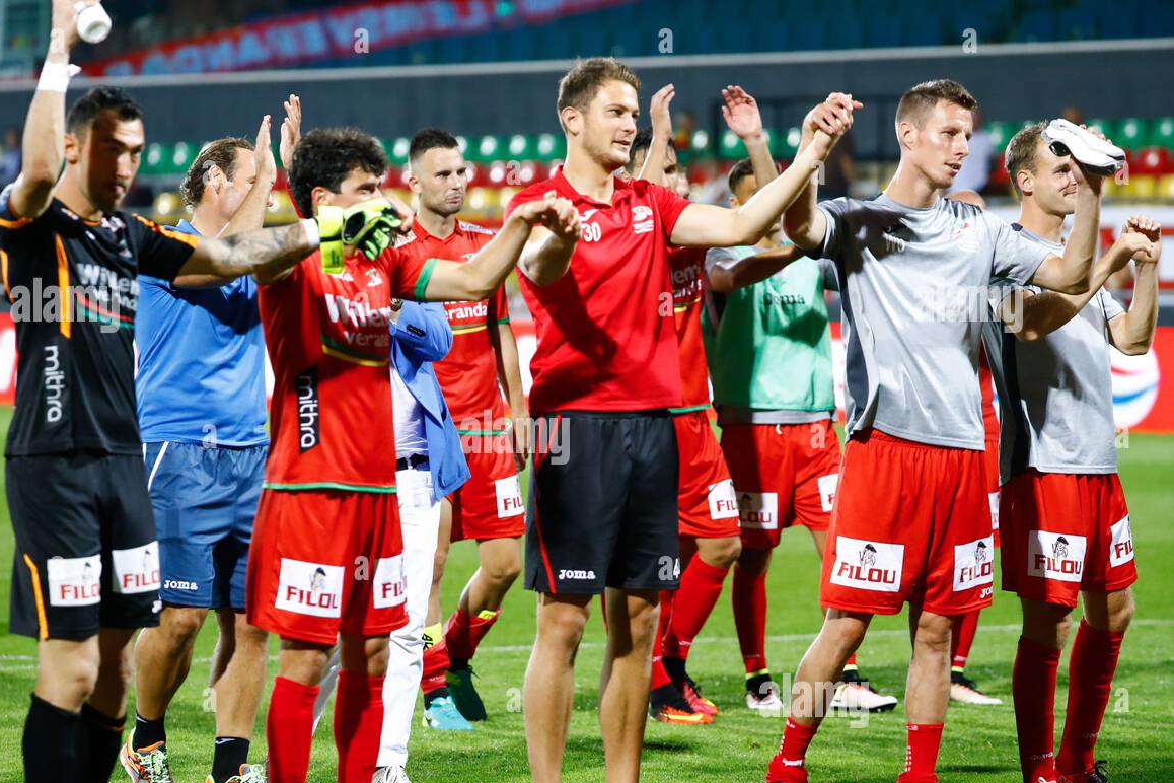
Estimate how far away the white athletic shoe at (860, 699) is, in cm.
818.8
